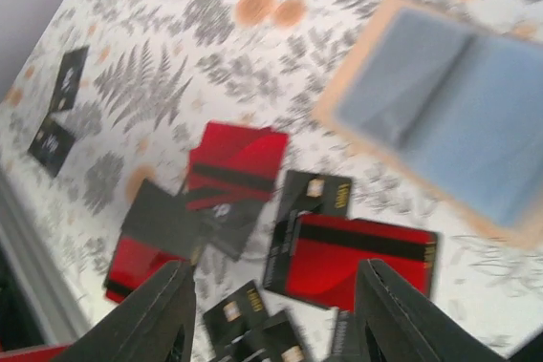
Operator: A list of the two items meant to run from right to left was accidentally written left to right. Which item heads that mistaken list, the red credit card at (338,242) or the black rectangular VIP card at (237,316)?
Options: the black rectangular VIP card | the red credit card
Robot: the black rectangular VIP card
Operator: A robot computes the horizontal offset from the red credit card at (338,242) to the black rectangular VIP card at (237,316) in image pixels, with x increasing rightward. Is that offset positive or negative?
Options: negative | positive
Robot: negative
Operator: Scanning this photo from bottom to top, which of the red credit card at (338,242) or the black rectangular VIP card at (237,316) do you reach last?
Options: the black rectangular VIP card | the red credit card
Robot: the red credit card
